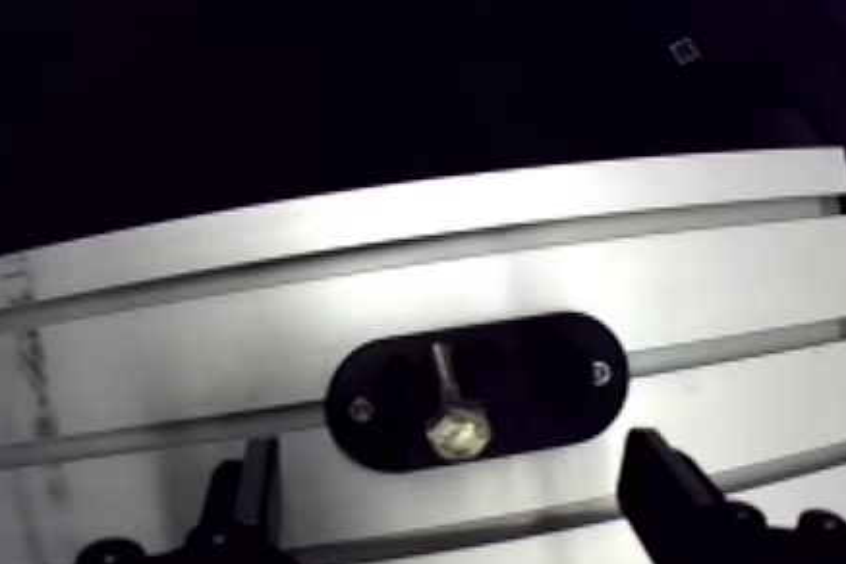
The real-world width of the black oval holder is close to 4.4 centimetres.
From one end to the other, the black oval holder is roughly 10.3 centimetres.
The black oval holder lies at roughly 23.7 centimetres from the camera.
